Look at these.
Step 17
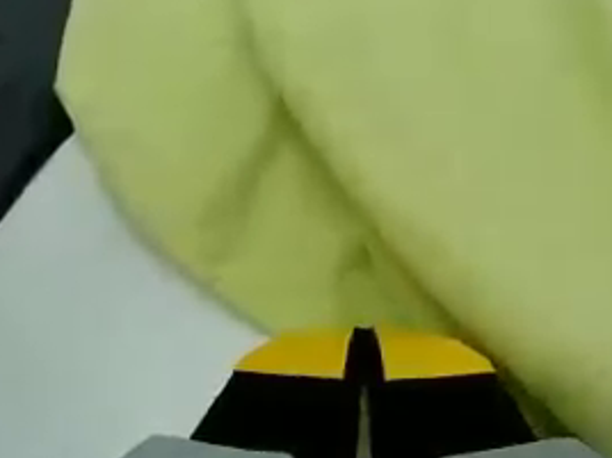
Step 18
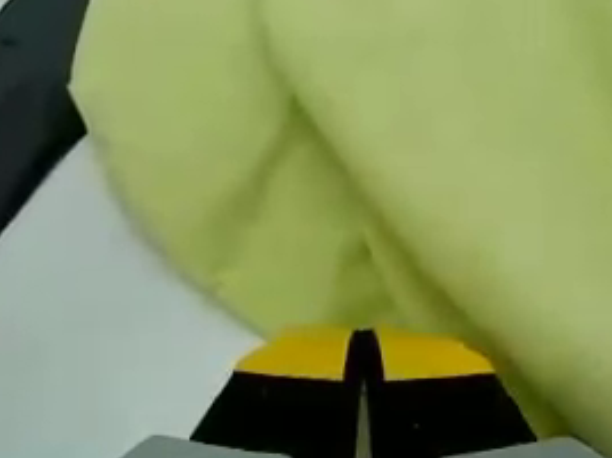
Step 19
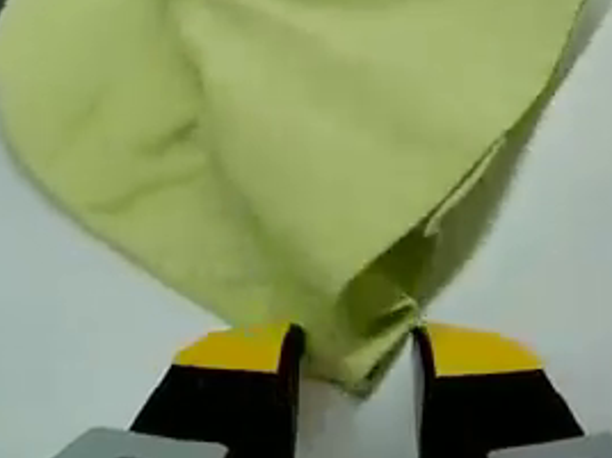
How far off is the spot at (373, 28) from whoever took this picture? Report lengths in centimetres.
19 cm
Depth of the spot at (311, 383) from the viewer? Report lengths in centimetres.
13 cm
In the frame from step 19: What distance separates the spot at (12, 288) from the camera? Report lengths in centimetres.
16 cm
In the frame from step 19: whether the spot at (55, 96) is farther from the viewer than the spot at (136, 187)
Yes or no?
Yes
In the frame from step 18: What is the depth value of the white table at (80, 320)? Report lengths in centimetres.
15 cm
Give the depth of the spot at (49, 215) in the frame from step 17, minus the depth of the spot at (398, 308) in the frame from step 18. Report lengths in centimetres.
4 cm
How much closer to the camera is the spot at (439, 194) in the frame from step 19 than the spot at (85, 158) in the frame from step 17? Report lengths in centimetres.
4 cm
